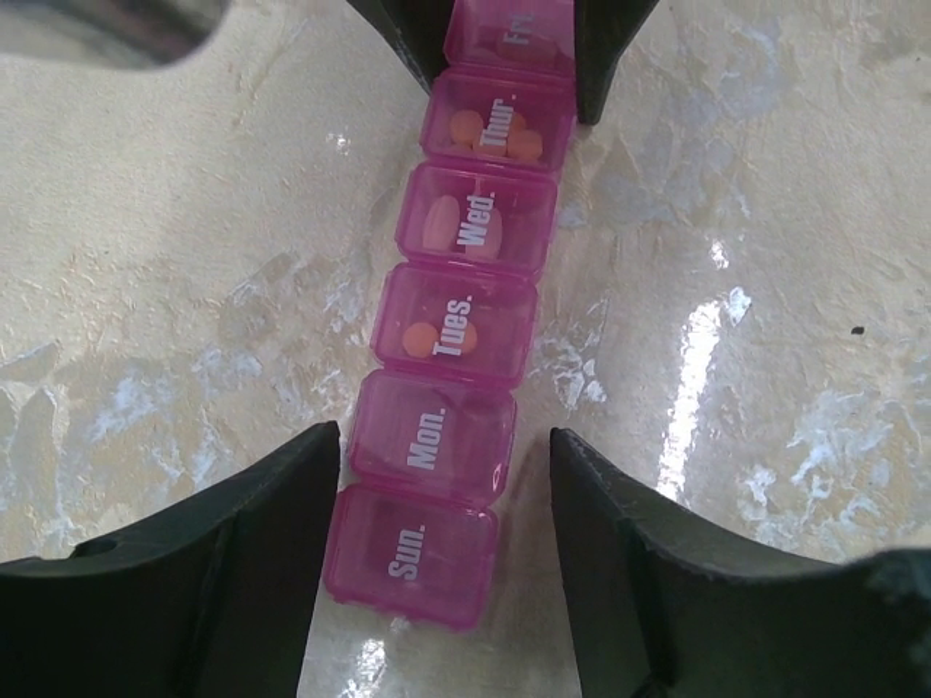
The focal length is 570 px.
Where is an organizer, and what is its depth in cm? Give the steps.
Position in the image: (412, 544)
Endpoints: (383, 291), (534, 319)
Apparent span = sqrt((534 - 383)^2 + (319 - 291)^2) = 154 px
Physical span ≈ 4.0 cm
Depth = focal length * physical span / apparent span = 570 * 4.0 / 154 = 14.8 cm
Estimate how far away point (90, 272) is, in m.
0.179
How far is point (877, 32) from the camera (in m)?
0.171
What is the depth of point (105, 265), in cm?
17.9
